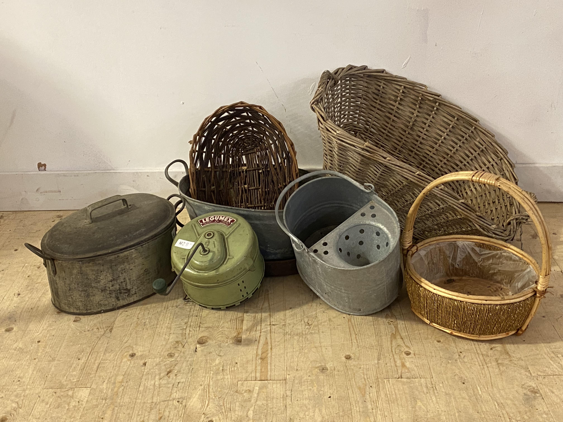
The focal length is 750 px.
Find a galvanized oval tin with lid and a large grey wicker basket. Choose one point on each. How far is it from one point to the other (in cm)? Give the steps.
Galvanized oval tin with lid: at (108, 253), depth: about 181.2 cm
Large grey wicker basket: at (414, 151), depth: about 220.1 cm
Difference in the image plane: about 85.6 cm
Depth difference = 220.1 - 181.2 = 38.9 cm
Straight-line distance = sqrt(difference in the image plane^2 + depth difference^2) = sqrt(85.6^2 + 38.9^2) = 94.0 cm
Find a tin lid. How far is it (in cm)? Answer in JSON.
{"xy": [108, 226], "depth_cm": 187.9}
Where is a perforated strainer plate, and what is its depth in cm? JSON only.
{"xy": [356, 241], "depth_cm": 185.9}
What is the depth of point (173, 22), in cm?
209.7
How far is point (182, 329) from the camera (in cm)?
182.6
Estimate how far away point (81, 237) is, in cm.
184.7
